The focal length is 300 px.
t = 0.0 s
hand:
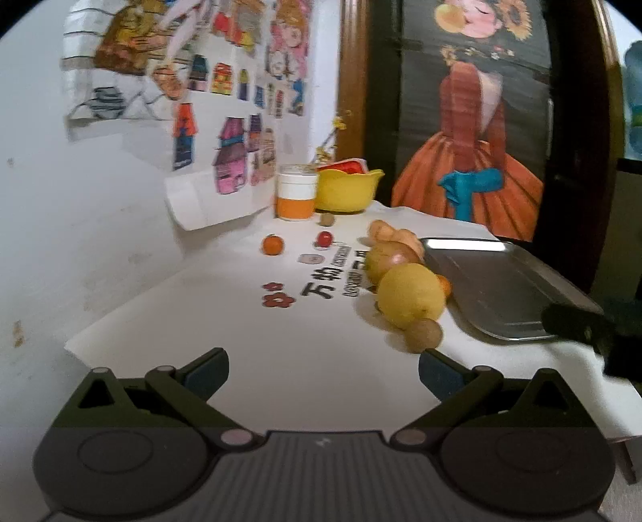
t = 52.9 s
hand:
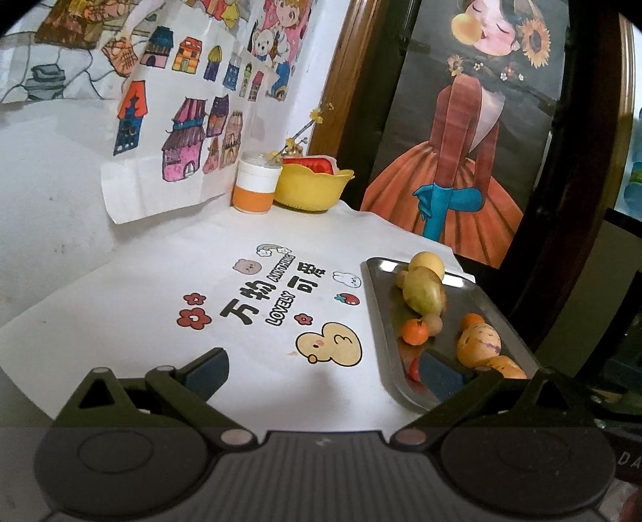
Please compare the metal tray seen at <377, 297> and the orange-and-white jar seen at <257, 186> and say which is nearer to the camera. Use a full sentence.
Weighing the metal tray seen at <377, 297> against the orange-and-white jar seen at <257, 186> for camera distance, the nearer is the metal tray.
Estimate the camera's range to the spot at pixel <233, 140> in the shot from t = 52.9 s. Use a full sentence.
In camera coordinates, the spot at pixel <233, 140> in the shot from t = 52.9 s has a depth of 46.0cm.
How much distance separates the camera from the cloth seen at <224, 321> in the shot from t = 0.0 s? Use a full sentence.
Relative to the camera, the cloth seen at <224, 321> in the shot from t = 0.0 s sits at a depth of 23.9cm.
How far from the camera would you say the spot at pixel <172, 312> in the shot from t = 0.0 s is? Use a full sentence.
The image puts the spot at pixel <172, 312> in the shot from t = 0.0 s at a depth of 23.9cm.
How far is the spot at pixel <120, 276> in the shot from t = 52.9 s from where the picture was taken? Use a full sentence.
Along the camera's viewing axis, the spot at pixel <120, 276> in the shot from t = 52.9 s is 25.4cm out.
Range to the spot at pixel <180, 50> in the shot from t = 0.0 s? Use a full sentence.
Looking through the camera, the spot at pixel <180, 50> in the shot from t = 0.0 s is about 22.9cm away.
